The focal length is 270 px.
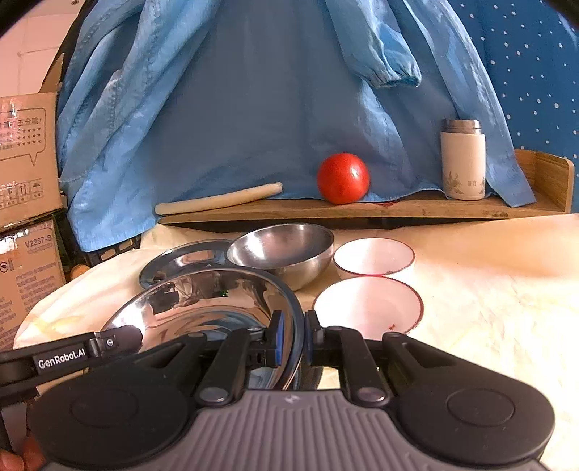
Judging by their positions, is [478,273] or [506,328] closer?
[506,328]

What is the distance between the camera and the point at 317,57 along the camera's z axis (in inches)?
11.77

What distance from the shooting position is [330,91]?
1.055ft

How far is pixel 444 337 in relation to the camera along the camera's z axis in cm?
18.9

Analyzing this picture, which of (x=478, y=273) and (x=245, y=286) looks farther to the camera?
(x=478, y=273)

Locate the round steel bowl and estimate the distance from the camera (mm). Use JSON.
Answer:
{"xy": [284, 254], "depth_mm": 335}

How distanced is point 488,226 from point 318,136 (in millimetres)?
271

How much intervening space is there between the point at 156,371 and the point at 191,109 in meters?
0.46

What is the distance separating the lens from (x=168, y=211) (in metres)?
0.44

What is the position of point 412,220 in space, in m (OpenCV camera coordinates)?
(0.166, -0.041, 0.350)

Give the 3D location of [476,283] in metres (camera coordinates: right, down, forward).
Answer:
(0.202, 0.038, 0.245)

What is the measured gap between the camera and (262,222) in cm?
41.2

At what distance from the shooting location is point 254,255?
0.33 m

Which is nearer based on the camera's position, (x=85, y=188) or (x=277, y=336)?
(x=277, y=336)

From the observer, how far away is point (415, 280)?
27.6 centimetres

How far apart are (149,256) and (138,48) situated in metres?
0.34

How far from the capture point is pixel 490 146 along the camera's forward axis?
11.65 inches

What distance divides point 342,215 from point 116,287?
0.34 m
